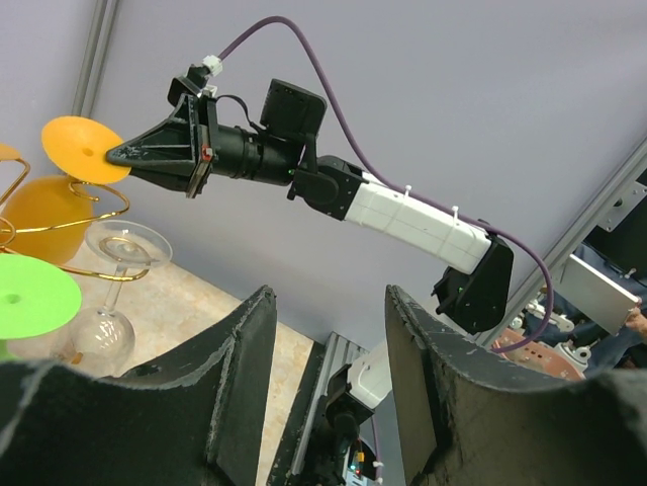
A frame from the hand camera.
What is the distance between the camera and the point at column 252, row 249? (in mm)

It's 920 mm away.

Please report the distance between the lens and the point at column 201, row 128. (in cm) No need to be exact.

Looks like 41 cm.

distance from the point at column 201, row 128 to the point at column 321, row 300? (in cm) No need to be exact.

The distance is about 59 cm.

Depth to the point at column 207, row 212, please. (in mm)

It's roughly 903 mm from the lens.

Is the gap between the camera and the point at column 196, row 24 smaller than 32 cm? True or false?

false

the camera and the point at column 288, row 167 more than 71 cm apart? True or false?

false

